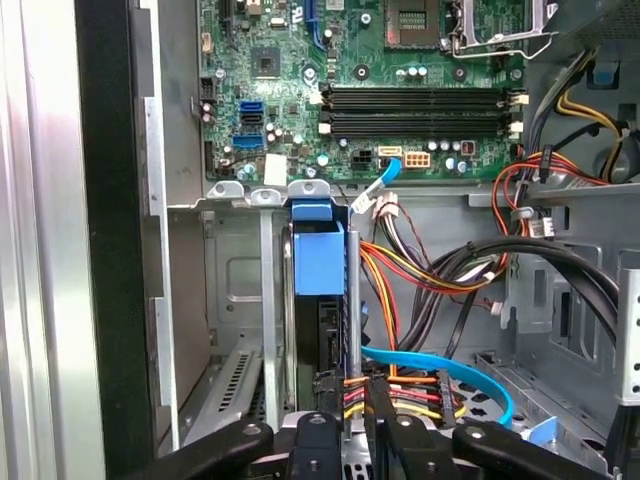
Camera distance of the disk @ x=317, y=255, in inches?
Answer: 6.5 inches
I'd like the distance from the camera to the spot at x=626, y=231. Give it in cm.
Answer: 20.8 centimeters
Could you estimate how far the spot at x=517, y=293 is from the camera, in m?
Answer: 0.271 meters
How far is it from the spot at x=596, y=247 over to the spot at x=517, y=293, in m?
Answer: 0.059 meters
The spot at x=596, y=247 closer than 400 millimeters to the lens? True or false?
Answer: true
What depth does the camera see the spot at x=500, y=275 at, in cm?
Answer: 32.0 centimeters
